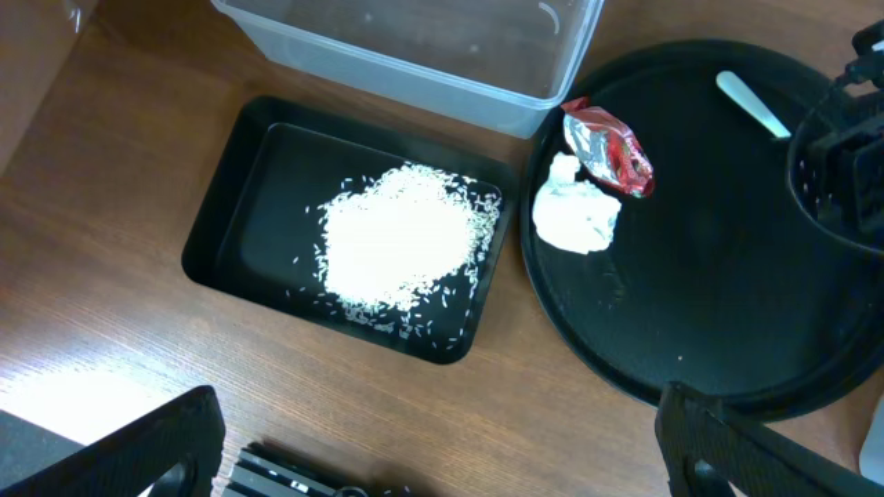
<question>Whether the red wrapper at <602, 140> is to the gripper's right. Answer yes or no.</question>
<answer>Yes</answer>
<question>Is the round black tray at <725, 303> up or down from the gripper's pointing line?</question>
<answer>down</answer>
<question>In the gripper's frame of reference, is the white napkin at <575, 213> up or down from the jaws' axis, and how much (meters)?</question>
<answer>down: 0.076</answer>
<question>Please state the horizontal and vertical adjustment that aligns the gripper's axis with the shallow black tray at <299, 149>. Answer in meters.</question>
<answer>left: 0.144 and down: 0.036</answer>
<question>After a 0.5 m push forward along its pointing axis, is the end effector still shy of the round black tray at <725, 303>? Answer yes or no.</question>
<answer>No</answer>
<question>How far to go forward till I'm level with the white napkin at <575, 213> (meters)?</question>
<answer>0.304</answer>
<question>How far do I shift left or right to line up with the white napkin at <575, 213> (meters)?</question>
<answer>right: 0.118</answer>
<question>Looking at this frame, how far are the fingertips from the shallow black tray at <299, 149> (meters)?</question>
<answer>0.405</answer>
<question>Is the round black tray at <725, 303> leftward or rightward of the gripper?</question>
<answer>right</answer>
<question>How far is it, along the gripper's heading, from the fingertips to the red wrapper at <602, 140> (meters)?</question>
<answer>0.338</answer>
